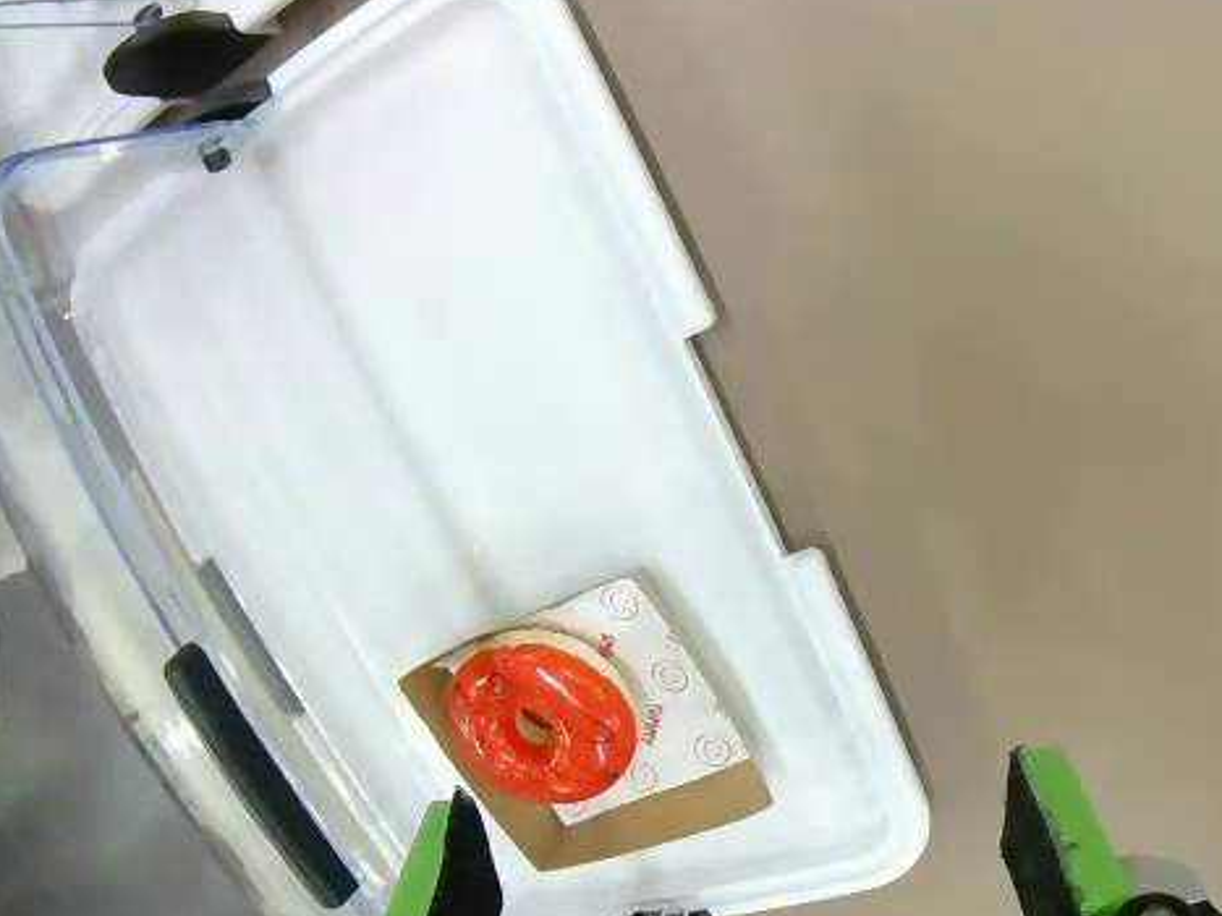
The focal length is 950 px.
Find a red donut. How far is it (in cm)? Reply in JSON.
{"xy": [542, 715], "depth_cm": 42.5}
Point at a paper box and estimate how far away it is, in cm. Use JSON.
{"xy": [561, 836], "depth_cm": 47.6}
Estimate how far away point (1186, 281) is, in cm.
32.3
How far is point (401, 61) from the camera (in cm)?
34.7
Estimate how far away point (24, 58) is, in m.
0.383
